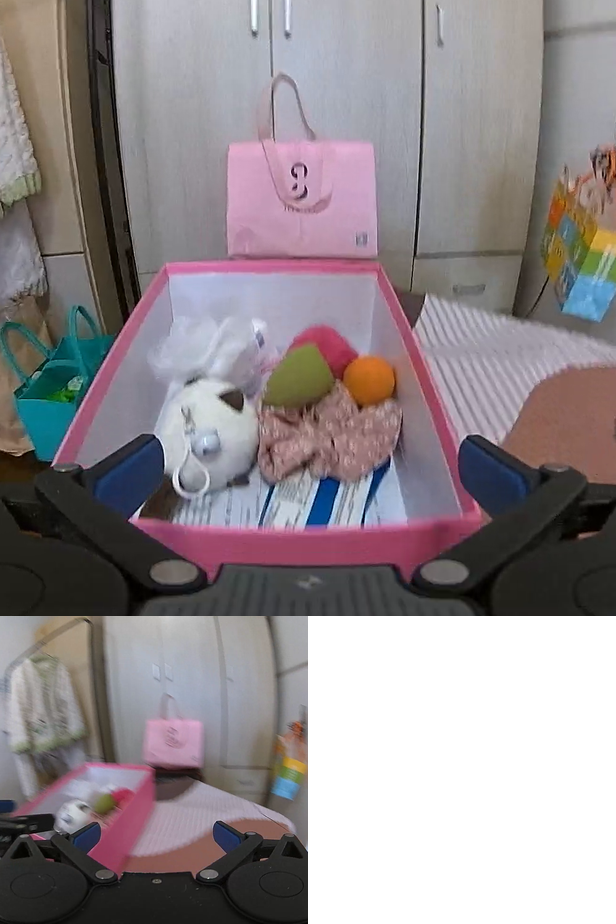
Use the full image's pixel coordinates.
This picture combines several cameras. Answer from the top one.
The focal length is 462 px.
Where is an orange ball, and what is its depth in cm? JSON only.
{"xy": [370, 380], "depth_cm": 34.0}
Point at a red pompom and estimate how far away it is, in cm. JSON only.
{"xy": [324, 343], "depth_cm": 36.7}
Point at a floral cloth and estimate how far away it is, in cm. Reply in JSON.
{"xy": [332, 435], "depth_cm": 31.7}
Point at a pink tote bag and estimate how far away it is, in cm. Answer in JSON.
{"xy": [301, 198], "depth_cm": 92.7}
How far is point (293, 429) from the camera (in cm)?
32.3
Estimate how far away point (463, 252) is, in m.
1.171
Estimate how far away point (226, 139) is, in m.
0.951
